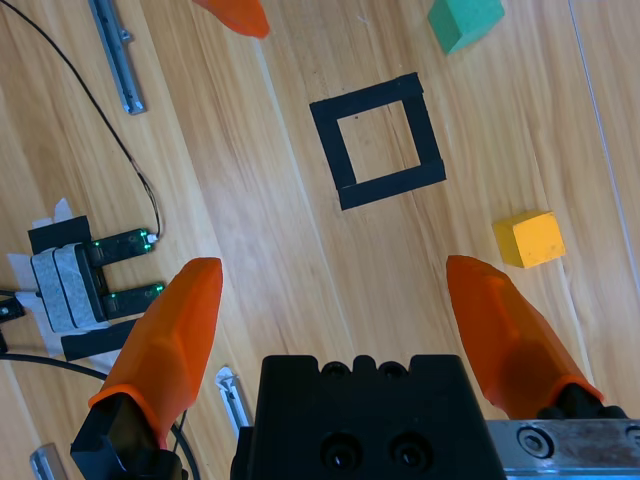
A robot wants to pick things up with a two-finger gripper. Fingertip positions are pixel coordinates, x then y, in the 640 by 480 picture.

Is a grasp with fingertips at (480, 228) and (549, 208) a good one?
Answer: Yes

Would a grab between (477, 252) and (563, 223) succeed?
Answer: Yes

